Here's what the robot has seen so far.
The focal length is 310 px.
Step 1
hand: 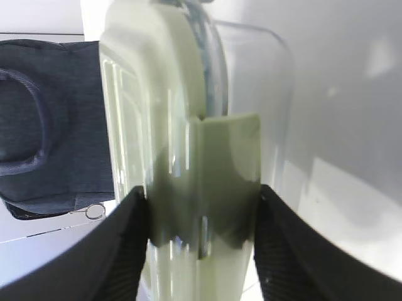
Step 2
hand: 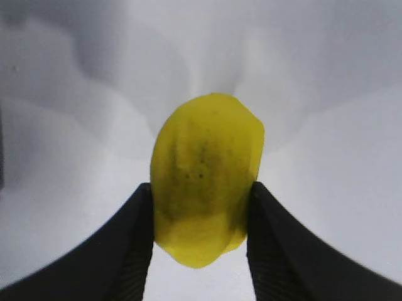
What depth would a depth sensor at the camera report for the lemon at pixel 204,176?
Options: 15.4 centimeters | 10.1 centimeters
10.1 centimeters
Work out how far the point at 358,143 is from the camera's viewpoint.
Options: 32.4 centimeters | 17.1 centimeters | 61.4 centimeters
17.1 centimeters
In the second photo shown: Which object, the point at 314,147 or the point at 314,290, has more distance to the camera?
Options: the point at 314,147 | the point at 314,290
the point at 314,147
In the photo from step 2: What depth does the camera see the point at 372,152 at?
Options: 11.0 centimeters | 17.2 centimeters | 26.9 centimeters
17.2 centimeters
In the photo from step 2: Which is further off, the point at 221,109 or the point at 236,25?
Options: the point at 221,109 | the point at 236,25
the point at 236,25
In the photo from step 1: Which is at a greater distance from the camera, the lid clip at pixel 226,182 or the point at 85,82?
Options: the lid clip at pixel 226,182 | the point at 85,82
the point at 85,82
